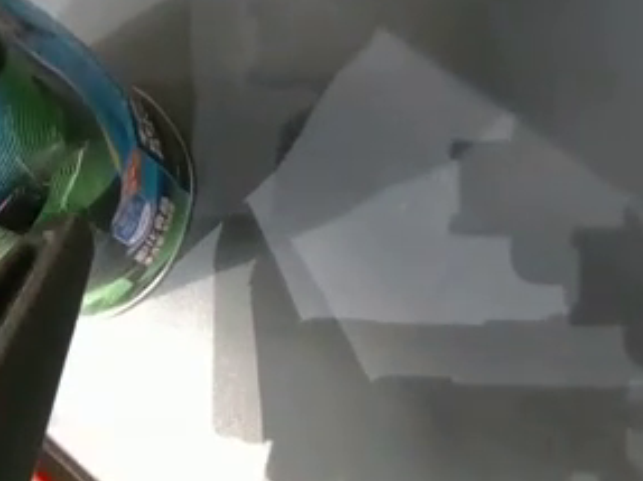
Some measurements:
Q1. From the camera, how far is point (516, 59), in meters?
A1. 0.212 meters.

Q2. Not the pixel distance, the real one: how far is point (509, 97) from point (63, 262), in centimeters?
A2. The distance is about 14.2 centimeters.

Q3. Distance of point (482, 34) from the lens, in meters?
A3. It's 0.215 meters away.

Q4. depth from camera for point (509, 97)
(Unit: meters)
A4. Maybe 0.209 meters.

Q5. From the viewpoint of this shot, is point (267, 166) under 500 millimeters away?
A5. Yep.

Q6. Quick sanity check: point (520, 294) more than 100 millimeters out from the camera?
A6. Yep.

